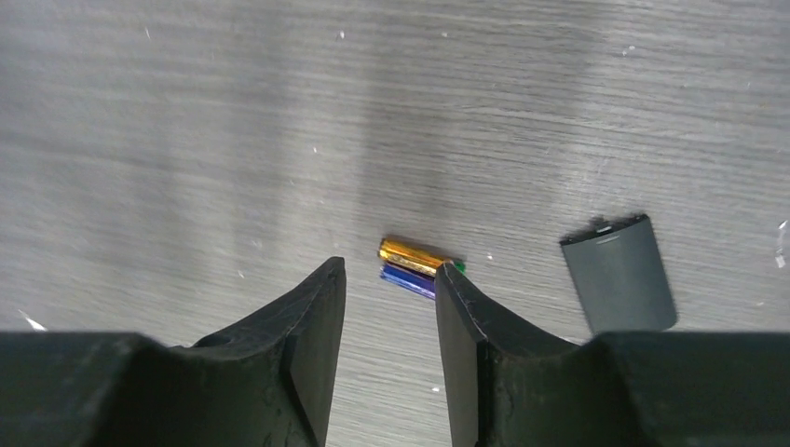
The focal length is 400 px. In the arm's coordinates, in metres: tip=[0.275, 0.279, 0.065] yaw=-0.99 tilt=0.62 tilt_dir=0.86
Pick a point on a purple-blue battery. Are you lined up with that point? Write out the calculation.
Purple-blue battery: at (415, 281)
Spot straight below the gripper: (411, 229)
Gap right in the image ≈ 0.004 m
Gap up in the image ≈ -0.024 m
Image right, in the arm's axes = (cos(yaw), sin(yaw)) = (cos(-0.99), sin(-0.99)) = (0.549, -0.836)
Image up, in the arm's axes = (-sin(yaw), cos(yaw)) = (0.836, 0.549)
Move = gap right * image right + gap up * image up = 0.004 * (0.549, -0.836) + (-0.024) * (0.836, 0.549) = (-0.018, -0.017) m
Goal = tip + move = (0.275, 0.279) + (-0.018, -0.017) = (0.257, 0.262) m
Distance to move = sqrt((-0.018)^2 + (-0.017)^2) = 0.025 m
Lined up (within 0.02 m)? 0.025 >= 0.02, so no
